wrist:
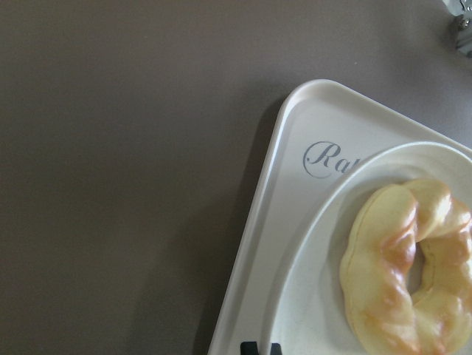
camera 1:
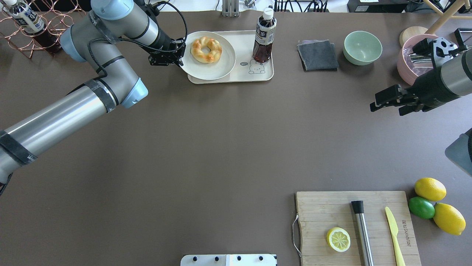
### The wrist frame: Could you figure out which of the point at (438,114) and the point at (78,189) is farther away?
the point at (438,114)

